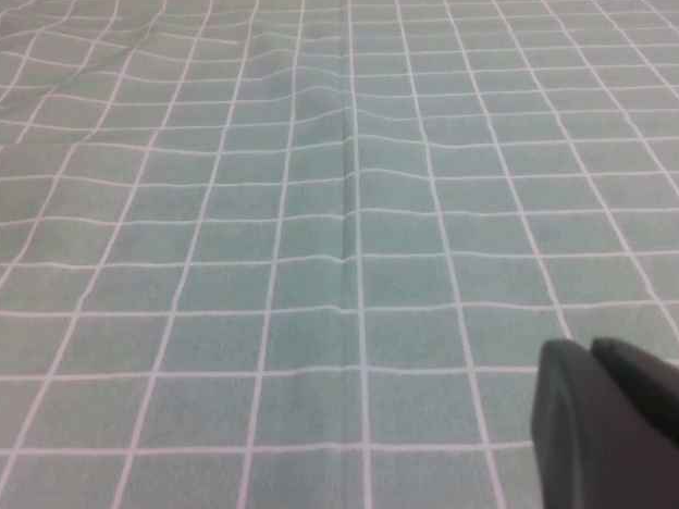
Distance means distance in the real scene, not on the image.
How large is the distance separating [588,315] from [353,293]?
0.113 m

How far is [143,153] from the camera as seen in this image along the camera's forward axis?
17.61 inches

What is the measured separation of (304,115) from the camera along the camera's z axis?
0.482 meters

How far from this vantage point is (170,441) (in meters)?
0.267

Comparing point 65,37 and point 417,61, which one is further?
point 65,37

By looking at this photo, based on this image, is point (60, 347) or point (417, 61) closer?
point (60, 347)

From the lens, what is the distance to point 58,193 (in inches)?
16.01

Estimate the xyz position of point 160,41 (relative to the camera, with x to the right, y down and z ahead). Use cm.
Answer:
(-16.1, -19.2, 59.8)

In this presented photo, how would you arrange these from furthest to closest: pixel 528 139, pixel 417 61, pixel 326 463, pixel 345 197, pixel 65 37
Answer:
pixel 65 37 → pixel 417 61 → pixel 528 139 → pixel 345 197 → pixel 326 463

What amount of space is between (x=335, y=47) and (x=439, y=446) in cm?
41.4

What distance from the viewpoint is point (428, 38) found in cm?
59.1

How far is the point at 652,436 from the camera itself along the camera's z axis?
0.064 metres

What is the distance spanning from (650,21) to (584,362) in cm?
61.0

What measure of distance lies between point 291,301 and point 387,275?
0.053 meters

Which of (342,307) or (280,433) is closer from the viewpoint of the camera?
(280,433)

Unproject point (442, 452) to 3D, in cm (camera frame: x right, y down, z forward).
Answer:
(4.0, 7.8, 25.9)

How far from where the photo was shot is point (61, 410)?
11.07 inches

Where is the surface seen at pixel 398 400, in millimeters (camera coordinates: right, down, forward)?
(25, 62, 279)

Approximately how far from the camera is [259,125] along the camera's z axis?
18.76 inches

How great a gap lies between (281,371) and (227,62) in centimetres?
35.6

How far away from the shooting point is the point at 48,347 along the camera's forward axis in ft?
1.019

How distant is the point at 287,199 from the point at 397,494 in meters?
0.205

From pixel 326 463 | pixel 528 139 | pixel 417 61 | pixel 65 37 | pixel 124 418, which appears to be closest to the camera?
pixel 326 463
